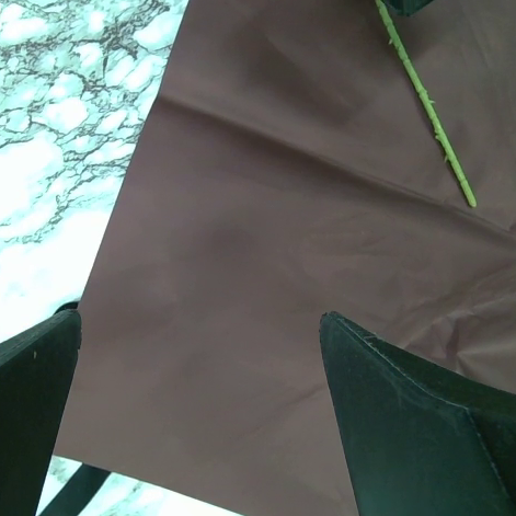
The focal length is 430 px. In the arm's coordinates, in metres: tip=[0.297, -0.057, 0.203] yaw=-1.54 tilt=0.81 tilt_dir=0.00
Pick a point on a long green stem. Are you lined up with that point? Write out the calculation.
Long green stem: at (440, 136)
Spot straight below the gripper: (201, 277)
Gap right in the picture ~ 0.184 m
Gap up in the picture ~ 0.108 m
Picture right, in the arm's axes = (cos(yaw), sin(yaw)) = (cos(-1.54), sin(-1.54)) = (0.031, -1.000)
Picture up, in the arm's axes = (-sin(yaw), cos(yaw)) = (1.000, 0.031)
Move = gap right * picture right + gap up * picture up = 0.184 * (0.031, -1.000) + 0.108 * (1.000, 0.031) = (0.114, -0.181) m
Goal = tip + move = (0.297, -0.057) + (0.114, -0.181) = (0.411, -0.238) m
Distance to move = sqrt(0.114**2 + (-0.181)**2) = 0.214 m
Lined up (within 0.02 m)? 0.214 >= 0.02, so no
